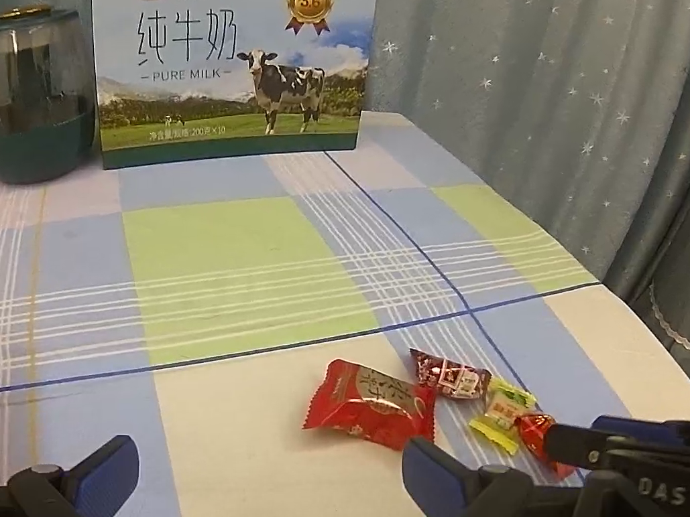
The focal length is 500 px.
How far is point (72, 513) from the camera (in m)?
0.078
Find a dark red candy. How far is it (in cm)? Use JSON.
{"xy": [449, 373], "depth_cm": 27.9}
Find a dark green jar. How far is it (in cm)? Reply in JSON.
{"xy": [33, 103], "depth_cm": 39.1}
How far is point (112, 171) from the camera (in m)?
0.457
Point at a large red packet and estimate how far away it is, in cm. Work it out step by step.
Pixel: (369, 404)
Endpoints: (314, 392), (434, 420)
Size in pixels = √((434 − 314)² + (420 − 392)²) = 123 px
Actual size ≈ 6.5 cm
Depth = focal length × actual size / size in pixels = 500 × 6.5 / 123 = 26.4 cm
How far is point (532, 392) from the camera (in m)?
0.290
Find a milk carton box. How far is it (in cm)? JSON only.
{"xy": [235, 56], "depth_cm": 42.7}
